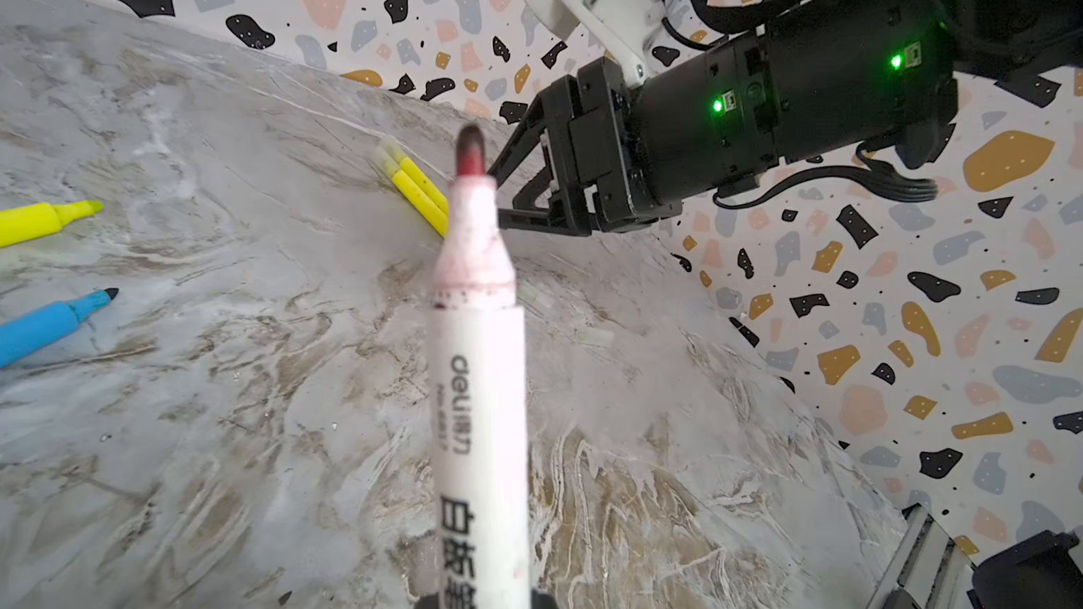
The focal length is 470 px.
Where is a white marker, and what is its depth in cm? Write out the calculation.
Pixel: (475, 358)
Endpoints: (434, 443), (527, 440)
Apparent size = √((527 − 434)² + (443 − 440)²) = 93 px
Actual size ≈ 1.2 cm
Depth = focal length × actual size ÷ apparent size = 470 × 1.2 ÷ 93 = 6.1 cm
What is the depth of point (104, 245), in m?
0.276
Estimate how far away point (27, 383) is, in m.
0.214
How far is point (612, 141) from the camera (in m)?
0.210
